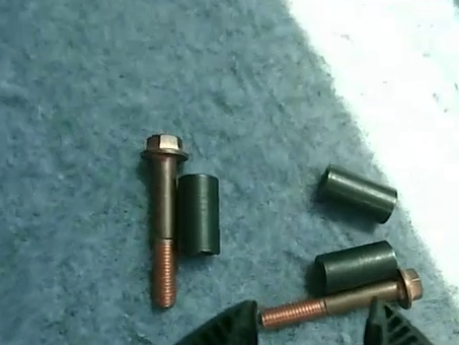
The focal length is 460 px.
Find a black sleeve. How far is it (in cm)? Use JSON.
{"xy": [355, 267], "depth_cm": 20.5}
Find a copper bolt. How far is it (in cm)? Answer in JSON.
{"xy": [337, 303], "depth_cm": 20.6}
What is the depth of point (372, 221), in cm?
22.4
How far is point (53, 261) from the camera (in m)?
0.199
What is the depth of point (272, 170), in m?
0.220
